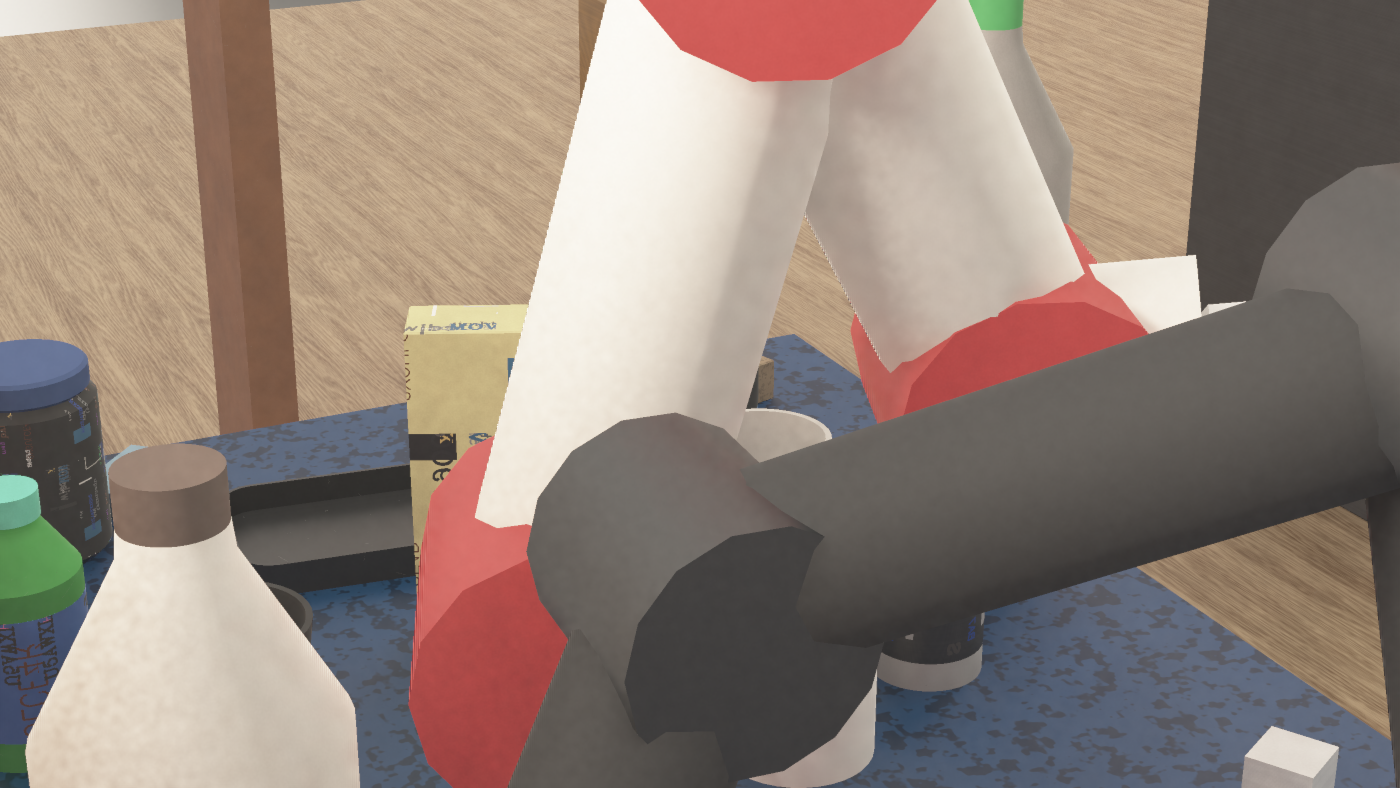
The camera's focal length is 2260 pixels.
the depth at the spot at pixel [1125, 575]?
around 121 centimeters
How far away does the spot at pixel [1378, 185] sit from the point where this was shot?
around 50 centimeters
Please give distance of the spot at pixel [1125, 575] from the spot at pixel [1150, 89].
around 374 centimeters
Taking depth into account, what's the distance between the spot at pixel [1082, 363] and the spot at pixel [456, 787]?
around 32 centimeters
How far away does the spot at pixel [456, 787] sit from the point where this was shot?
around 74 centimeters
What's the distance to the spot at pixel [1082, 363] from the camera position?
around 51 centimeters
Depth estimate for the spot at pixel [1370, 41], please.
around 270 centimeters
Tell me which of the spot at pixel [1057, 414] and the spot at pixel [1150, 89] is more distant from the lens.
the spot at pixel [1150, 89]
